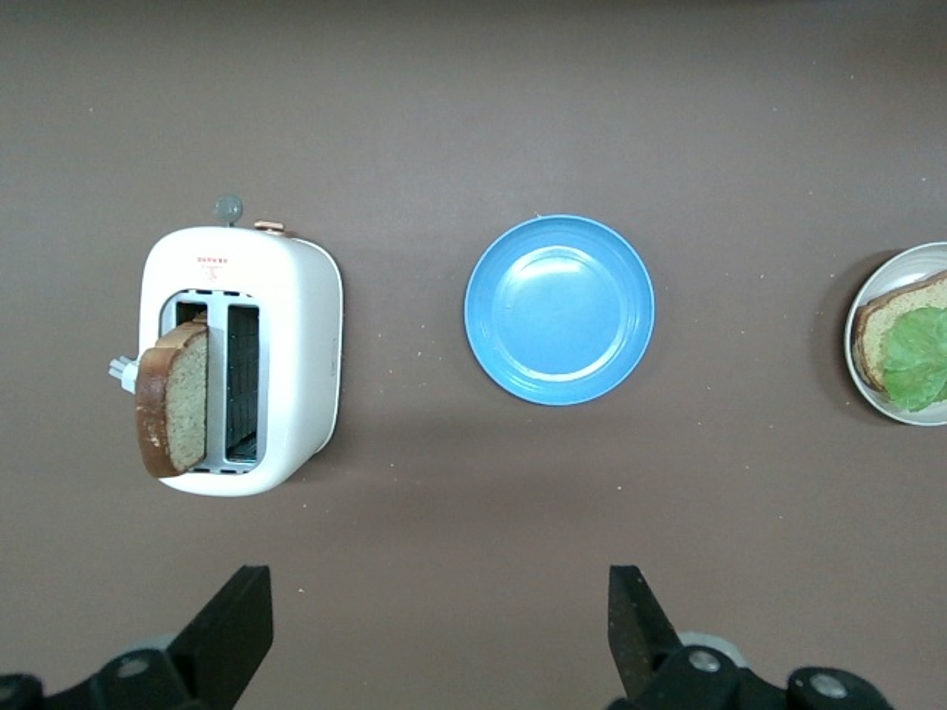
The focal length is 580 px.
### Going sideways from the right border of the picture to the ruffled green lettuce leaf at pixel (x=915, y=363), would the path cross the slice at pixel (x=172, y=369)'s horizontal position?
No.

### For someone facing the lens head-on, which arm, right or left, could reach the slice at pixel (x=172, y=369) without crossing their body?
Right.

